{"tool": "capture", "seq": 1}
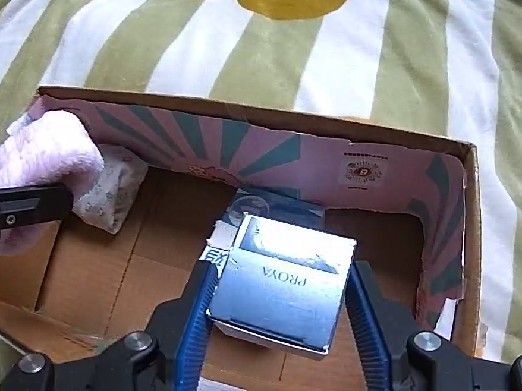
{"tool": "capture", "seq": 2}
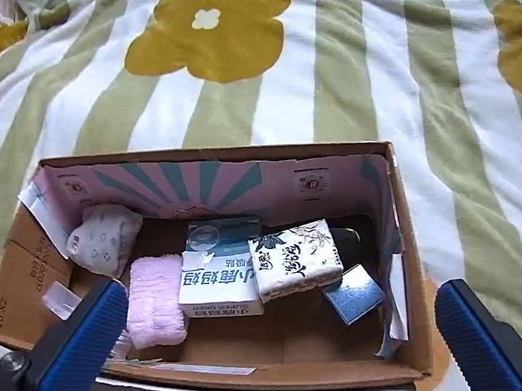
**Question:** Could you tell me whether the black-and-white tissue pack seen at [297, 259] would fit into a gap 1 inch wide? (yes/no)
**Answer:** no

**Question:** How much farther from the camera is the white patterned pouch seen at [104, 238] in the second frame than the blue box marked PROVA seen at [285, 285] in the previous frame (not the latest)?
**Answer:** 7.8 inches

